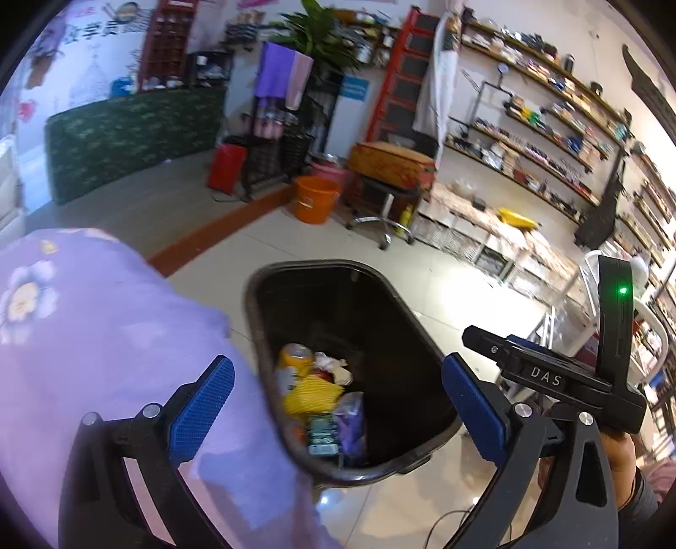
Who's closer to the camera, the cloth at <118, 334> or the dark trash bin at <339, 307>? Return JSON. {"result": "cloth"}
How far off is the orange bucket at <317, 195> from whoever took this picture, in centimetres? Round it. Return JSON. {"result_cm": 157}
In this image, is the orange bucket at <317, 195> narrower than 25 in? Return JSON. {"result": true}
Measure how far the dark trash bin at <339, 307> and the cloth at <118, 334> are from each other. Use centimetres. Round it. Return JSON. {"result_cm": 34}
